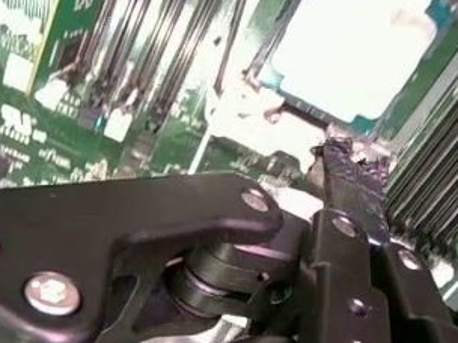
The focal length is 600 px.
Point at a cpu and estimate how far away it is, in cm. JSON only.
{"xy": [362, 39], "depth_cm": 19.3}
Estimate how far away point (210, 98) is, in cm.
21.3
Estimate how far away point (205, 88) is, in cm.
21.2
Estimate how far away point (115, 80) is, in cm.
20.6
